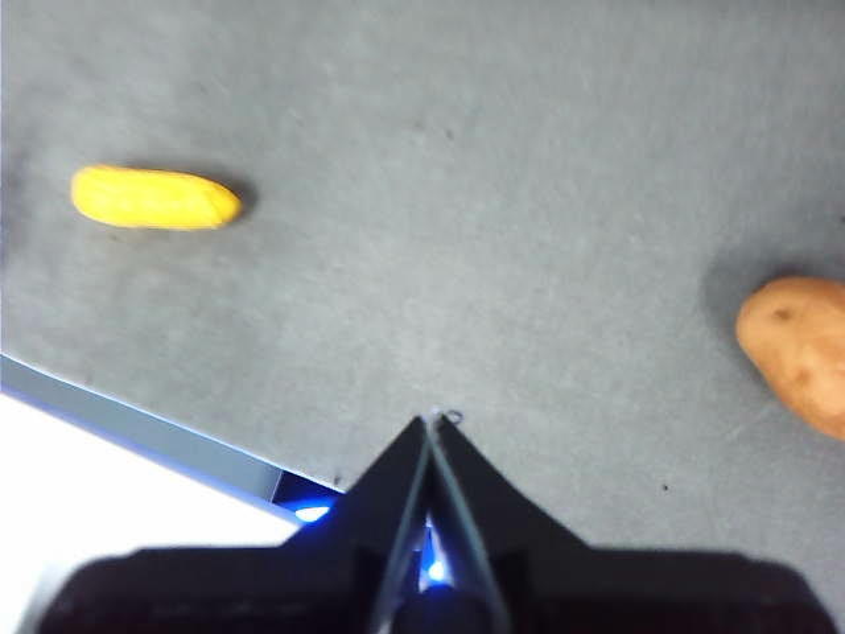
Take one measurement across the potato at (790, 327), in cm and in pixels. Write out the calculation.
Real size ≈ 6.7 cm
Edge pixels: (790, 278), (790, 407)
Size in pixels = 407 - 278 = 129 px
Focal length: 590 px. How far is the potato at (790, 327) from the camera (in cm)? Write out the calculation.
Distance = focal length * real size / size in pixels = 590 * 6.7 / 129 = 30.6 cm
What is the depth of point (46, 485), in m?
0.466
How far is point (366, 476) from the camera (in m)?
0.100
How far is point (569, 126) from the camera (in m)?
0.397
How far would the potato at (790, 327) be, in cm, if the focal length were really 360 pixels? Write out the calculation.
Distance = focal length * real size / size in pixels = 360 * 6.7 / 129 = 18.7 cm
